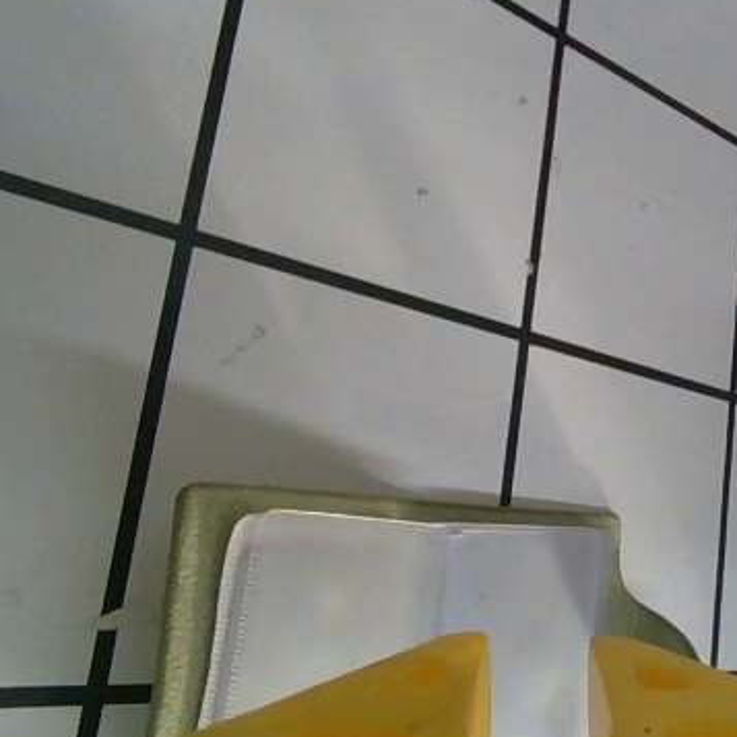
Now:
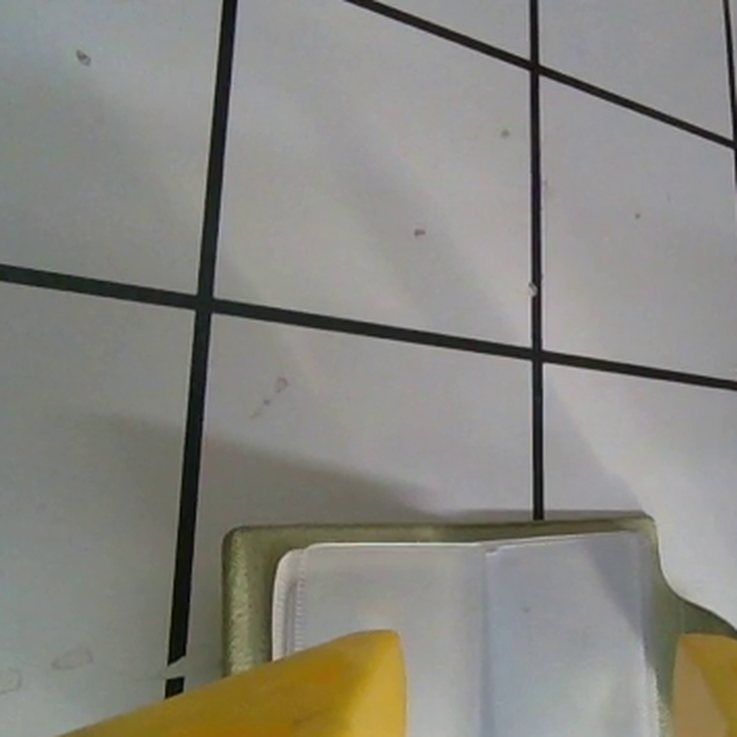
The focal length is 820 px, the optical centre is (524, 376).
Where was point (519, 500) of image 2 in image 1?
[488, 484]
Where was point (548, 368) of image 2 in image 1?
[534, 351]
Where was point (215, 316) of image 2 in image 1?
[196, 250]
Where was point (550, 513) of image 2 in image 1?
[517, 500]
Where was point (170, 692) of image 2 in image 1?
[100, 645]
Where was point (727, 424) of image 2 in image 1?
[703, 430]
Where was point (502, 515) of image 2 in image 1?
[470, 497]
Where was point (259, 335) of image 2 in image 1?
[240, 277]
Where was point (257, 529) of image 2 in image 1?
[214, 487]
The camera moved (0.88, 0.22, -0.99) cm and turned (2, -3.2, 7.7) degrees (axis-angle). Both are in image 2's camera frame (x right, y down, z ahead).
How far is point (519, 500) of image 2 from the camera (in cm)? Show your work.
Same point in image 1: (488, 484)
Lens distortion: small
Without the rotation = (488, 484) rotated by (-2, 3.2, -7.7) degrees = (550, 514)
Parallax in x = 550 − 519 = 31 px
Pixels from centre = 550 − 524 = 26 px
Depth = (focal length × move right − pixels from centre × move ahead) / parallax = (820 × 0.88 − 26 × (-0.99)) / 31 = (721.6 − (-25.74)) / 31 = 747.34 / 31 = 24.1 cm
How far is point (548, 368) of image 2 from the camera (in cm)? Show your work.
Same point in image 1: (534, 351)
Lens distortion: small
Without the rotation = (534, 351) rotated by (-2, 3.2, -7.7) degrees = (578, 375)
Parallax in x = 578 − 548 = 30 px
Pixels from centre = 578 − 524 = 54 px
Depth = (focal length × move right − pixels from centre × move ahead) / parallax = (820 × 0.88 − 54 × (-0.99)) / 30 = (721.6 − (-53.46)) / 30 = 775.06 / 30 = 25.8 cm
